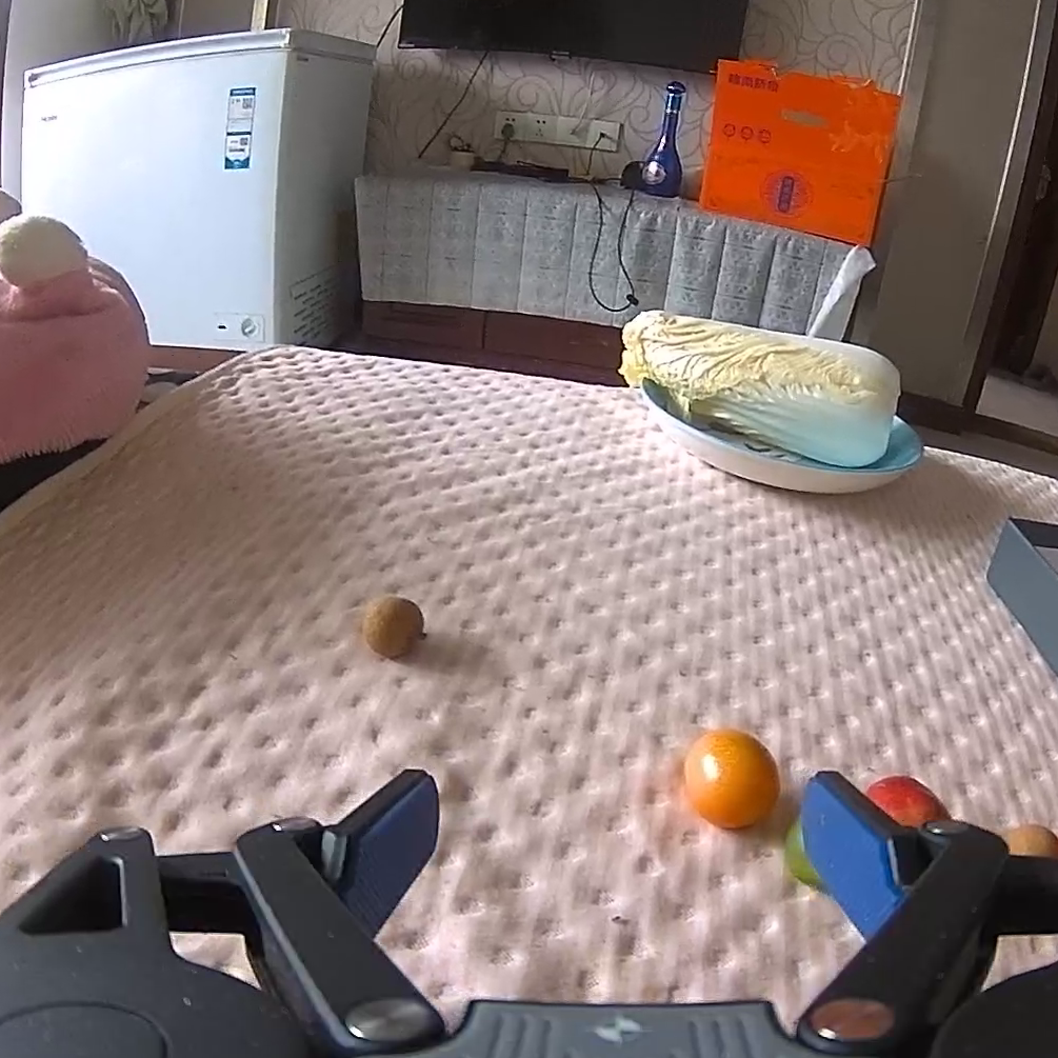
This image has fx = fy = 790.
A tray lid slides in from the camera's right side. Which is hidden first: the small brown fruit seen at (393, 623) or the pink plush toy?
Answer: the small brown fruit
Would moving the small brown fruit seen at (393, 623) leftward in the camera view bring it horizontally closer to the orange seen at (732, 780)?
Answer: no
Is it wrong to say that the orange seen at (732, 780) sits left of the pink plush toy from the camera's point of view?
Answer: yes
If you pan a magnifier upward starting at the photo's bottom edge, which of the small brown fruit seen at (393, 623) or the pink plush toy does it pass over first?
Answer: the small brown fruit
